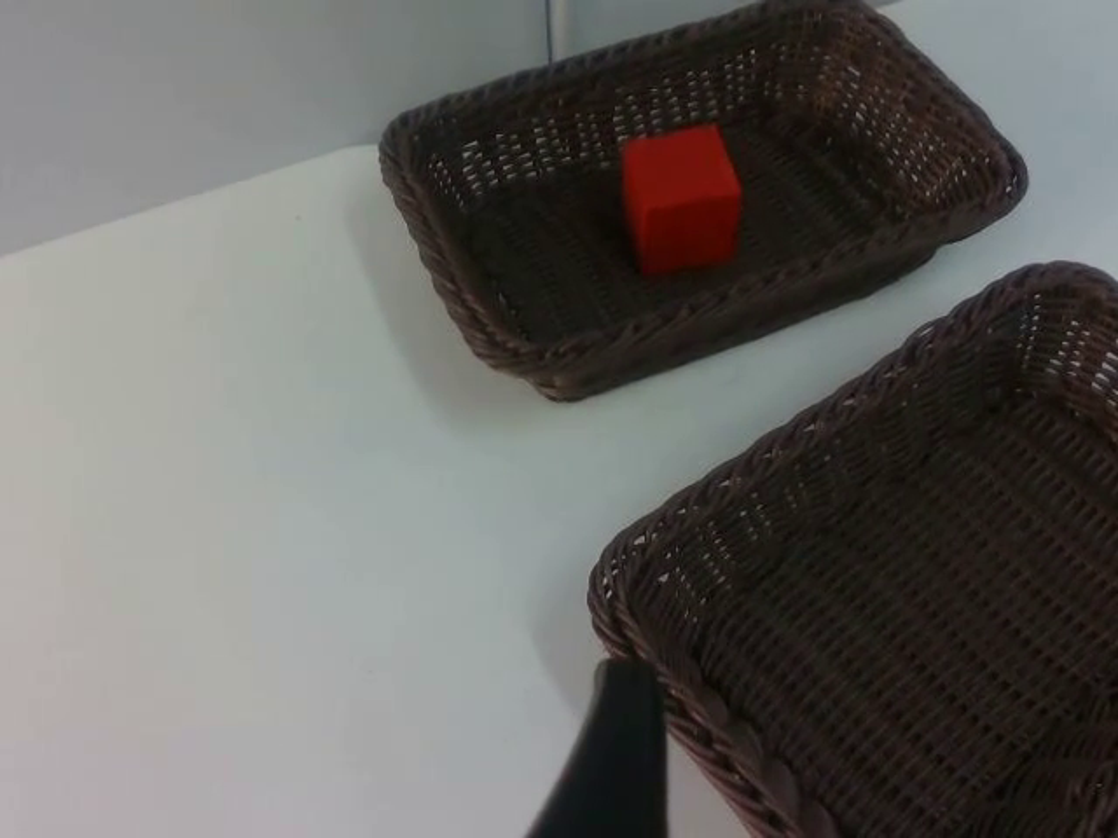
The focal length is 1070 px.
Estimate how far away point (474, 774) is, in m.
0.442
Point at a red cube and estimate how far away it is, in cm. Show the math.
Pixel: (682, 178)
Edges: (671, 134), (696, 266)
Apparent span = √((696 − 671)² + (266 − 134)²) = 134 px
Physical span ≈ 6.8 cm
Distance from the camera = focal length × physical span / apparent span = 1070 × 6.8 / 134 = 54.3 cm
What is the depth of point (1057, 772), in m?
0.406
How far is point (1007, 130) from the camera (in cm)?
65.0
